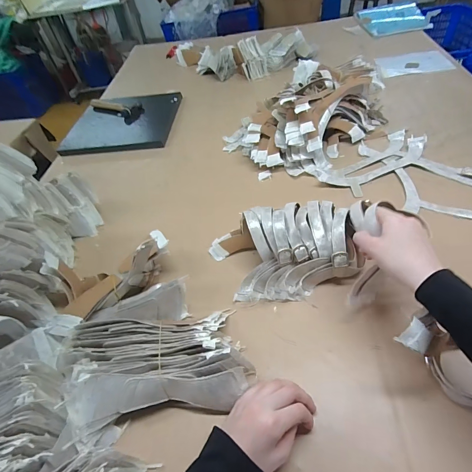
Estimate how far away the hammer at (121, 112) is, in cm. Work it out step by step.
Edges: (90, 105), (144, 111)
True size across the line of sight ~ 17.4 cm
Apparent size = sqrt((144 - 90)**2 + (111 - 105)**2) = 54 px
Focal length ~ 310 px
Distance from the camera = focal length * true size / apparent size = 310 * 17.4 / 54 = 99.9 cm
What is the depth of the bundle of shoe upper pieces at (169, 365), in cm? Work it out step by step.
Edges: (65, 399), (255, 369)
True size across the line of sight ~ 25.5 cm
Apparent size = sqrt((255 - 65)**2 + (399 - 369)**2) = 192 px
Distance from the camera = focal length * true size / apparent size = 310 * 25.5 / 192 = 41.2 cm
